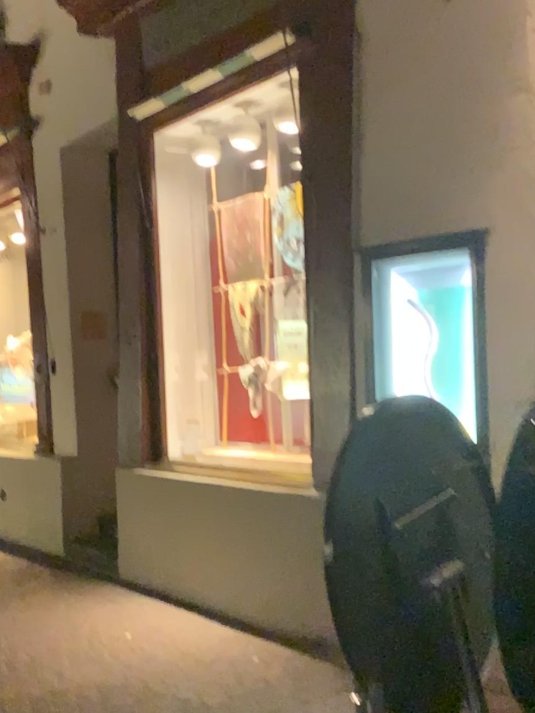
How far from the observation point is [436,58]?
4030mm

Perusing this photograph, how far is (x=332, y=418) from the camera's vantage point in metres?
4.52

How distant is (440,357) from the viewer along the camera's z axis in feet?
13.6

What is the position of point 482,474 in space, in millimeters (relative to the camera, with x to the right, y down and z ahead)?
(766, 421, 3555)

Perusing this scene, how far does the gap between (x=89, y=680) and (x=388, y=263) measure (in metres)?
2.23

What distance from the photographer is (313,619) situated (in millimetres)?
4598

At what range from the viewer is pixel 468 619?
10.7 feet

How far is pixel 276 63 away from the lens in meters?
4.88

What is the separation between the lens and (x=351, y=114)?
4.42 meters

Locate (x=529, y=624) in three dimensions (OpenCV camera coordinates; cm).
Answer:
(75, 76, 283)

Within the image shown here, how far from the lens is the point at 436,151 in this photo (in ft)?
13.3

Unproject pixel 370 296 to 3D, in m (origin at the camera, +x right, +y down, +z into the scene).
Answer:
(0.45, -0.26, 4.42)

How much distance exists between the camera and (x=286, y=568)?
475 cm
